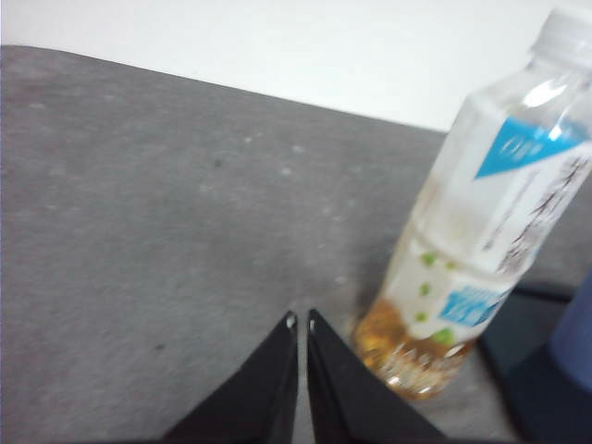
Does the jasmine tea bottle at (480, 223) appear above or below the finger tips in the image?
Above
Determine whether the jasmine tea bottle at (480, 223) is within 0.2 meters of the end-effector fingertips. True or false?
True
